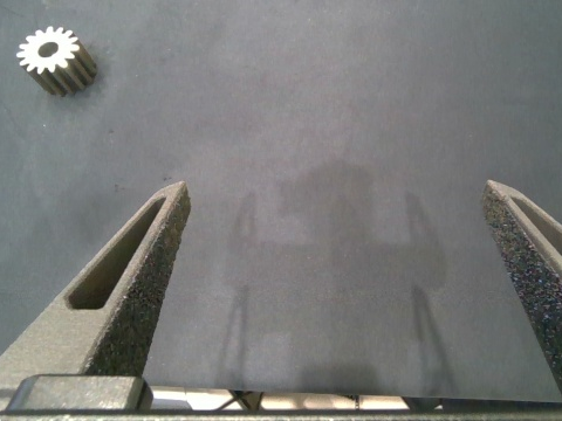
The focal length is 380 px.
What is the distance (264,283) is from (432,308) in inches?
3.82

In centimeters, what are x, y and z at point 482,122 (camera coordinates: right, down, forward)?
(13.8, -6.0, 25.2)

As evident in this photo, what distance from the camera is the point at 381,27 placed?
0.948ft

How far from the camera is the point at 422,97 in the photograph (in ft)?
0.862

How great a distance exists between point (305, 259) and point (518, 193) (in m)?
0.133

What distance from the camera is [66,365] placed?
0.068m

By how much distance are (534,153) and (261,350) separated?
0.213 meters

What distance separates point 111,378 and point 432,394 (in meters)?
0.182

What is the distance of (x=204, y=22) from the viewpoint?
30.4 centimetres

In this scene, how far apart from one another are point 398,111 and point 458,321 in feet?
0.466

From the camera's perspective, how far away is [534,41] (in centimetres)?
27.4

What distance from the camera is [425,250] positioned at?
8.76 inches

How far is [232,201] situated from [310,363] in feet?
0.353

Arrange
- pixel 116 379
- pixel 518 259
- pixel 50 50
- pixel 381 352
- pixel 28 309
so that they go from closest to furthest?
1. pixel 116 379
2. pixel 518 259
3. pixel 381 352
4. pixel 28 309
5. pixel 50 50

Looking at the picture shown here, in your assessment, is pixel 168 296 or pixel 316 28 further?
pixel 316 28

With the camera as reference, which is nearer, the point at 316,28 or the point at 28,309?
the point at 28,309

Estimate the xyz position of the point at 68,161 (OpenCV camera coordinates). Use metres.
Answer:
(-0.144, -0.033, 0.265)

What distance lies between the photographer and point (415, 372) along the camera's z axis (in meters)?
0.199

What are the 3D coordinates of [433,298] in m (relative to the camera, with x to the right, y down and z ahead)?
(0.087, 0.050, 0.212)

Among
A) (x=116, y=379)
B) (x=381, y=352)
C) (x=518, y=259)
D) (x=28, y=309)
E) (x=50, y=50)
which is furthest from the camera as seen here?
(x=50, y=50)

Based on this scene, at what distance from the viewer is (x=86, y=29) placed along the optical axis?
31.0 centimetres

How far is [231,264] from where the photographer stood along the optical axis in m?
0.229

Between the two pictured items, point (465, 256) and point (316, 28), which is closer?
point (465, 256)
